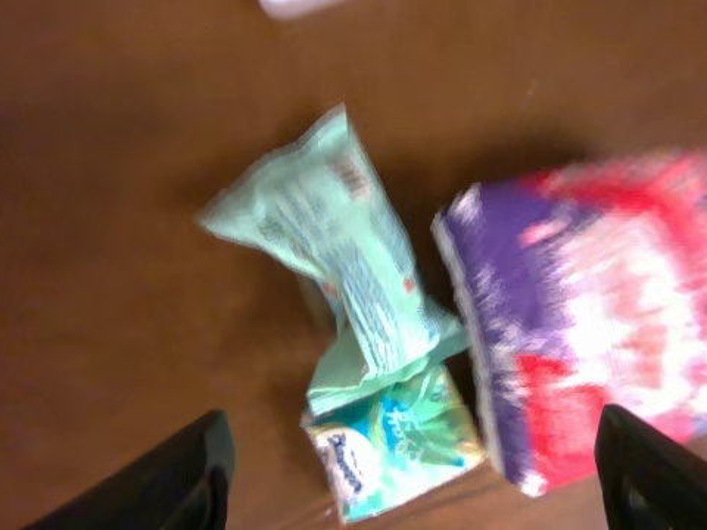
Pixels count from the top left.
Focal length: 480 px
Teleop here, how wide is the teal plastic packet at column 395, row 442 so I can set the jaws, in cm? 6.4 centimetres
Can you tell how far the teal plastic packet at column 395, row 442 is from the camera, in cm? 19.8 centimetres
